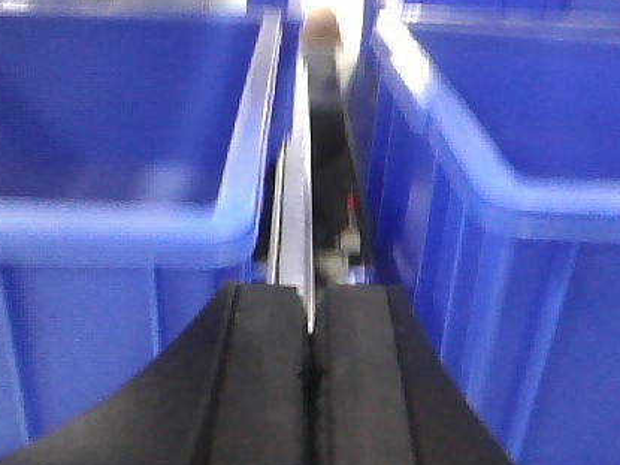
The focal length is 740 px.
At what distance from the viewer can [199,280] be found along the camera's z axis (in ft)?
1.018

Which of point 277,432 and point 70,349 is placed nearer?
point 277,432

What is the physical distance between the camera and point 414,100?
1.402 feet

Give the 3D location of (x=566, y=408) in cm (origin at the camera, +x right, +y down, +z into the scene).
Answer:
(12.3, 8.4, 36.5)

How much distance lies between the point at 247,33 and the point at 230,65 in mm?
38

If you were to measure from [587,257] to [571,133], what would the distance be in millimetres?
385

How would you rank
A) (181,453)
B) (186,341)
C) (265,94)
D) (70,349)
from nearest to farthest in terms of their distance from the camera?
(181,453)
(186,341)
(70,349)
(265,94)

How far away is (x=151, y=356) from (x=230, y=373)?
251mm

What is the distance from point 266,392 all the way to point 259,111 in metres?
0.342

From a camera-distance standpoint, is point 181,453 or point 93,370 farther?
point 93,370

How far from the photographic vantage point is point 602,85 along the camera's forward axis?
0.647 m

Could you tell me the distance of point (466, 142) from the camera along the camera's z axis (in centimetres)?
34.6

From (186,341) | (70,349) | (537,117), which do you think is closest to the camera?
(186,341)

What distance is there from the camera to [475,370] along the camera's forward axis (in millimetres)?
362

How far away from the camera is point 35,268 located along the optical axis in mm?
307

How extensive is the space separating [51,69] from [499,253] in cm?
52.9

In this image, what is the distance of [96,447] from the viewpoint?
0.244ft

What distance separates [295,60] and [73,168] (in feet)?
0.811

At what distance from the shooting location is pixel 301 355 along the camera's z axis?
10.0 cm

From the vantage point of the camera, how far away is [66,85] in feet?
2.325

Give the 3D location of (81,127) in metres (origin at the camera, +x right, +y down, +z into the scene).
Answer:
(-0.227, -0.104, 0.724)

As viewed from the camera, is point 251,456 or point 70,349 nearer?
point 251,456

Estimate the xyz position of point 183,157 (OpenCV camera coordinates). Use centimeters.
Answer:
(-12.9, -7.6, 74.2)
